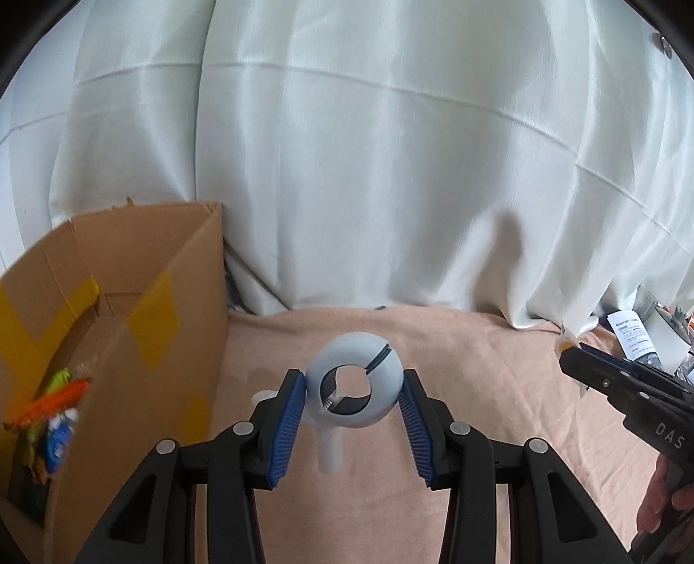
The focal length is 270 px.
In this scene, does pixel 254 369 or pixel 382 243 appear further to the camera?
pixel 382 243

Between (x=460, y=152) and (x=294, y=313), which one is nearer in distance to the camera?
(x=460, y=152)

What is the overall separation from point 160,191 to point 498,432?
43.9cm

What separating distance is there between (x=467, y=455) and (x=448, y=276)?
29.8 cm

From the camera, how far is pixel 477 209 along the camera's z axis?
26.0cm

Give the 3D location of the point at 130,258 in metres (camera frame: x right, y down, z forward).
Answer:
(-0.263, -0.035, 0.255)

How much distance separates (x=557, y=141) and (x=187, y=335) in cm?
37.3

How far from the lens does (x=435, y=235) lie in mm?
303

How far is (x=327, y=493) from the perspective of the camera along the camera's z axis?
0.559 feet

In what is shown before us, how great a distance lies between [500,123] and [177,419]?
35.6 centimetres

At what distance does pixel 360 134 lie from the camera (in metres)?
0.238

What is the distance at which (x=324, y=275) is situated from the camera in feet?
1.052

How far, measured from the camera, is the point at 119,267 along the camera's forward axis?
257mm

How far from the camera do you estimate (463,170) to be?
245 mm

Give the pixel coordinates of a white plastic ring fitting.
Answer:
(353,385)

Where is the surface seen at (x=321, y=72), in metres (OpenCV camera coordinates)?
(-0.023, -0.189, 0.192)

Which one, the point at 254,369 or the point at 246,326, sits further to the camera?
the point at 246,326

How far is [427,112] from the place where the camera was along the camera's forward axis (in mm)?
229
